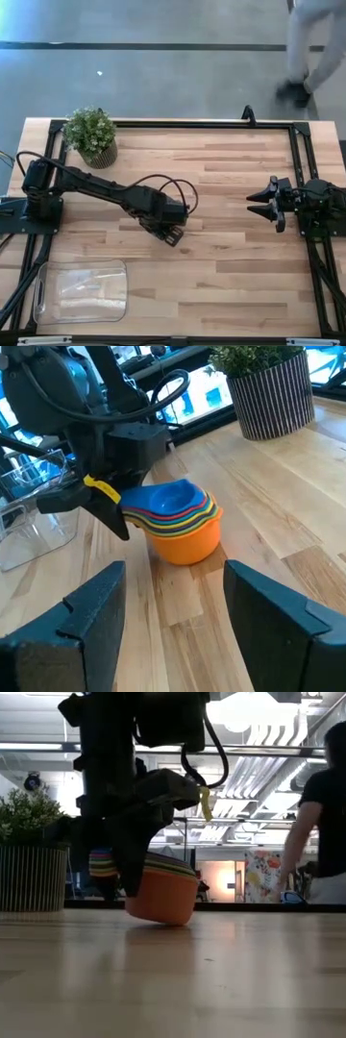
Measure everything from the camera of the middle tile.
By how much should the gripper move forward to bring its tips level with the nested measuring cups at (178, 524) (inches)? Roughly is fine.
8

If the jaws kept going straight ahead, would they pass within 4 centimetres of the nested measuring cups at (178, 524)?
No.

